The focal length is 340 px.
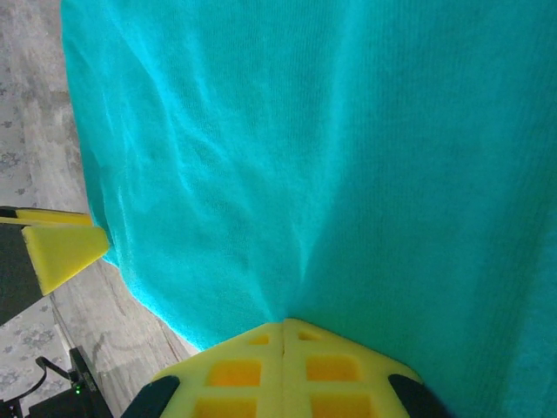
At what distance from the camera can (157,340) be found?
7.98 inches

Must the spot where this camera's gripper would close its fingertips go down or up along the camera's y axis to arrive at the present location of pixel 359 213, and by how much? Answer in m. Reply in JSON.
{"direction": "up", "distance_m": 0.034}

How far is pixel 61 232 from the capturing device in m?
0.17

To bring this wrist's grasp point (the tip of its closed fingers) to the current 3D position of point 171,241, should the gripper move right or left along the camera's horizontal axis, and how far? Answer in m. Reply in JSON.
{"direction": "left", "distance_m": 0.042}

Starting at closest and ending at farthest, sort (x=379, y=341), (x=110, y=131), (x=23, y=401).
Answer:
(x=379, y=341) < (x=110, y=131) < (x=23, y=401)

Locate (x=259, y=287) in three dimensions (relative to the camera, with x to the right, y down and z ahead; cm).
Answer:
(-0.6, 2.3, 9.9)

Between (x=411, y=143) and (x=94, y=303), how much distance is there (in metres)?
0.35

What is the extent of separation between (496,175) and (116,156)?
0.15 m

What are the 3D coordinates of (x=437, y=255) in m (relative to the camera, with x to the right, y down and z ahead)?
(0.029, 0.009, 0.063)

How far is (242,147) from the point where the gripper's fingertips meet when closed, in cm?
5.4

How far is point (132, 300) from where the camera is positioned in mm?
225

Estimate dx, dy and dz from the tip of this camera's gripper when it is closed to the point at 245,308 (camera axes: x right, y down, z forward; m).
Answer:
(-0.012, -0.005, 0.012)

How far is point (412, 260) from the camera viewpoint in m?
0.07

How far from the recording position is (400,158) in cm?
6.4

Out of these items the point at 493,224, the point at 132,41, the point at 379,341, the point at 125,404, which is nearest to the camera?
the point at 493,224

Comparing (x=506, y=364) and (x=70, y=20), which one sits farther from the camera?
(x=70, y=20)

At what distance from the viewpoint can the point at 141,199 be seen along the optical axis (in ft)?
0.46

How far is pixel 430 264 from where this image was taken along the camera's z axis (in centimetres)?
6.4

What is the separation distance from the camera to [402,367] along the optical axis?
2.62 inches

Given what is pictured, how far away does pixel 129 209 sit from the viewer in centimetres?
15.2

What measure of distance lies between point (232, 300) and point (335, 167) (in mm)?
60

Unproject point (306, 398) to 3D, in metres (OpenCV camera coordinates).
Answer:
(0.005, 0.032, 0.058)

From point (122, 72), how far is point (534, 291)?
150 millimetres

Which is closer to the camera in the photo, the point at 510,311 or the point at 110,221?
the point at 510,311

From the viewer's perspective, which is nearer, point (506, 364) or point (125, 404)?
point (506, 364)

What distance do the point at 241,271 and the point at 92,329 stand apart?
340 mm

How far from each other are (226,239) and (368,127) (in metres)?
0.06
